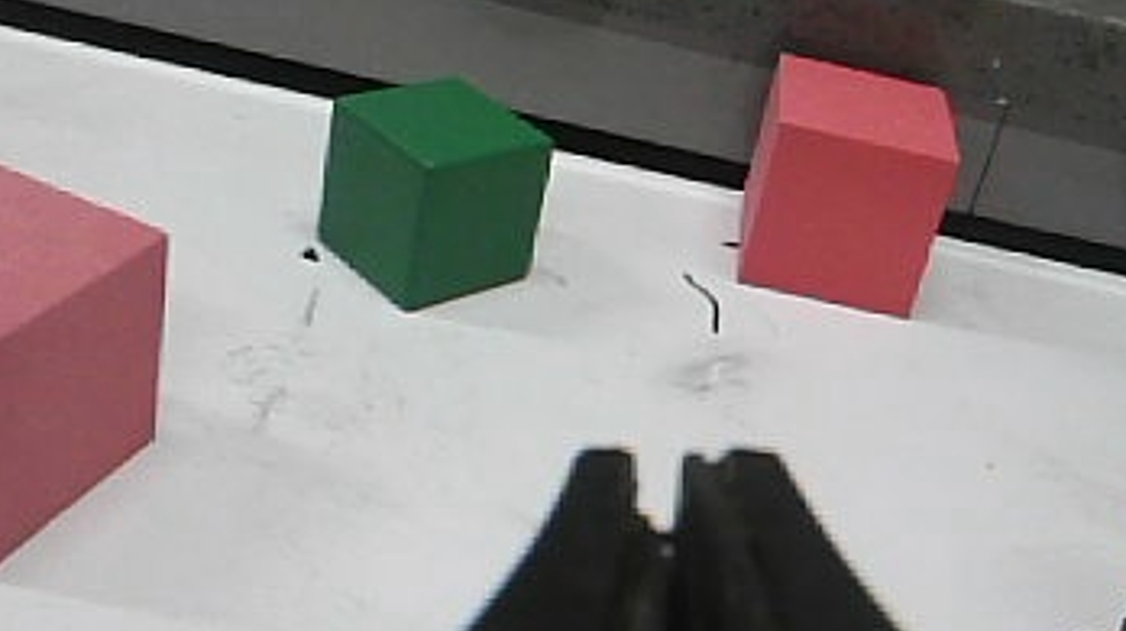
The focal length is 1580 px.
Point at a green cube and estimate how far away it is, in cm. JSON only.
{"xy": [438, 176], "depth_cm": 44.6}
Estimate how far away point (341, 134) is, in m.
0.466
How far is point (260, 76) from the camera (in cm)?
58.4
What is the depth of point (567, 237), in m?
0.524
